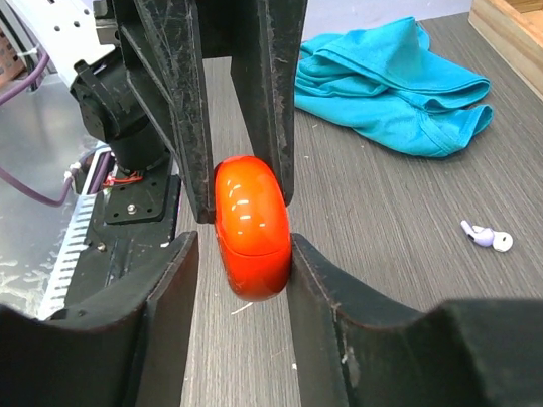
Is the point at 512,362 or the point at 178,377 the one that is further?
the point at 178,377

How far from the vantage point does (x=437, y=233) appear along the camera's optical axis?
0.377 m

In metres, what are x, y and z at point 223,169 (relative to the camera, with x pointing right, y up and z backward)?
(-0.016, 0.011, -0.126)

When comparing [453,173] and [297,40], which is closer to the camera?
[297,40]

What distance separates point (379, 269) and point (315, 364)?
29.3 cm

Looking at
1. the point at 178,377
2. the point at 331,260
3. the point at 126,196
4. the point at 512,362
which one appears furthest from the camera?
the point at 126,196

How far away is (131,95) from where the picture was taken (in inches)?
15.14

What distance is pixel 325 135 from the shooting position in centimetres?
48.6

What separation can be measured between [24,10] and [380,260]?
39.9 centimetres

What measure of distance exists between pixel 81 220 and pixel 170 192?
0.109m

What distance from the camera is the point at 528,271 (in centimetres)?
34.2

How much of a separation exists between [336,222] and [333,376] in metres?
0.341

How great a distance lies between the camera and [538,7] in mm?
580

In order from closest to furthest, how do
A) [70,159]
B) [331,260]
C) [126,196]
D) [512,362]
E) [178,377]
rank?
[512,362], [178,377], [331,260], [126,196], [70,159]

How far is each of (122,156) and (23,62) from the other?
0.441 metres

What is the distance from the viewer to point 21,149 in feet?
1.835

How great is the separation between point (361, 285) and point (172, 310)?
4.6cm

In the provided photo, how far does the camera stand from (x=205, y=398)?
310mm

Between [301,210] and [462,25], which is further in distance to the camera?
[462,25]

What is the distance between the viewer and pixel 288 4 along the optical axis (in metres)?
0.118

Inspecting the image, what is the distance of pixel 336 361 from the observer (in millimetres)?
63

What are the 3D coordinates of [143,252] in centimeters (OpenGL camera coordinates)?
(-13.4, -5.1, -40.7)

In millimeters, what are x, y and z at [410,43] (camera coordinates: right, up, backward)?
(166, 191, -476)
